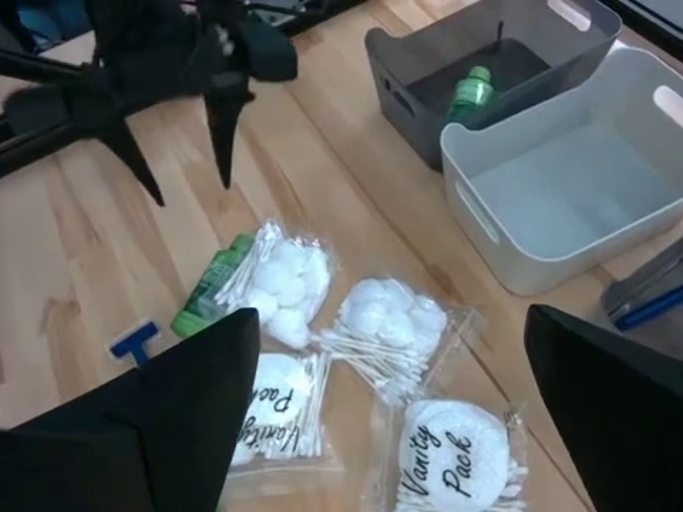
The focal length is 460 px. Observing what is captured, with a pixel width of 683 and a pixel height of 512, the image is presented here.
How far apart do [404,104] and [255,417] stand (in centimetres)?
28.5

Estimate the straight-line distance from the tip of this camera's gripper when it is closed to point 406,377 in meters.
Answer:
0.25

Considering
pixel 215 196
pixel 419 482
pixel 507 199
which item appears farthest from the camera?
pixel 215 196

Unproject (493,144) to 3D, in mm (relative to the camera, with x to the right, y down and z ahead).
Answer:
(131, -96, 395)

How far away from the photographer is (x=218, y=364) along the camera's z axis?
0.08 m

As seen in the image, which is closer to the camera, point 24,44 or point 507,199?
point 507,199

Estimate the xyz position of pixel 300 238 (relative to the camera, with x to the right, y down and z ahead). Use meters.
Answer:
(-0.036, -0.016, 0.423)

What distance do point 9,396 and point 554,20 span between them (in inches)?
23.71

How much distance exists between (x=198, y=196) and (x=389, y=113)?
0.21 meters

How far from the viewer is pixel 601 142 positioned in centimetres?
41.9

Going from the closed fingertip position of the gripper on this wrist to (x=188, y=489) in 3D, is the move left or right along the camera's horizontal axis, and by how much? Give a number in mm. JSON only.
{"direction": "left", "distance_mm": 38}

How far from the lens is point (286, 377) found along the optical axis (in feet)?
1.12

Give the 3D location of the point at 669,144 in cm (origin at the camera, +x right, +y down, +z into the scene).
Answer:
(27.4, -9.3, 37.3)

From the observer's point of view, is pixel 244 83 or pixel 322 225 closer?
pixel 244 83

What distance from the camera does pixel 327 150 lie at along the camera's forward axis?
0.47 meters

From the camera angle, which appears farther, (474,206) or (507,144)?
(507,144)

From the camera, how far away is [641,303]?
34.5cm

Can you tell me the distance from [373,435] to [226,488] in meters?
0.11

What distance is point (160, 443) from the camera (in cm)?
6.2

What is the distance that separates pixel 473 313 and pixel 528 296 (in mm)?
48

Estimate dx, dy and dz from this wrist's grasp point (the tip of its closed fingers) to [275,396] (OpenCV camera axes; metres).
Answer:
(-0.061, 0.081, 0.221)

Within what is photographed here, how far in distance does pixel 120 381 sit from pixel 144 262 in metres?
0.40

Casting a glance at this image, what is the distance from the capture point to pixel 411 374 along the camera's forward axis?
34.1 centimetres

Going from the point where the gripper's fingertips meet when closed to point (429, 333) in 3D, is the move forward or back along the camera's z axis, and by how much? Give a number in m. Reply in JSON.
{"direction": "forward", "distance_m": 0.236}

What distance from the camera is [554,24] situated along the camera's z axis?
1.476 ft

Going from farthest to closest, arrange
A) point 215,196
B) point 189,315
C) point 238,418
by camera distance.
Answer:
point 215,196
point 189,315
point 238,418

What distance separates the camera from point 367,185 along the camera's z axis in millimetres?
441
